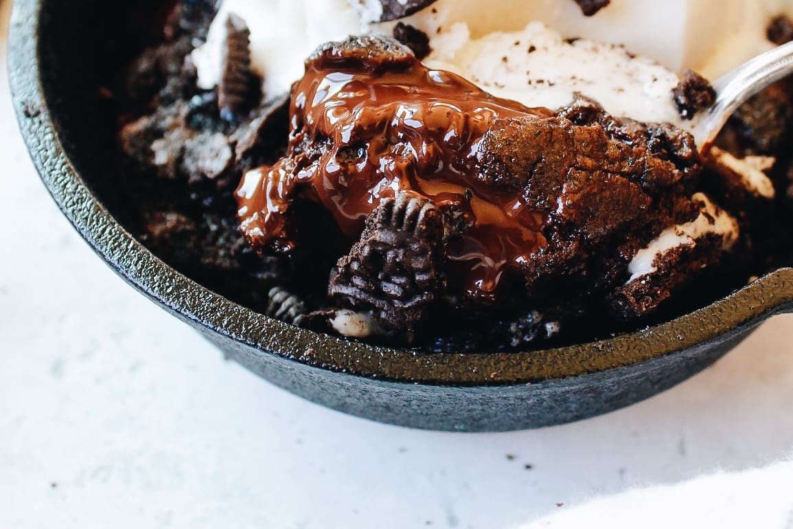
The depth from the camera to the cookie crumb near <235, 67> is 257 millimetres.
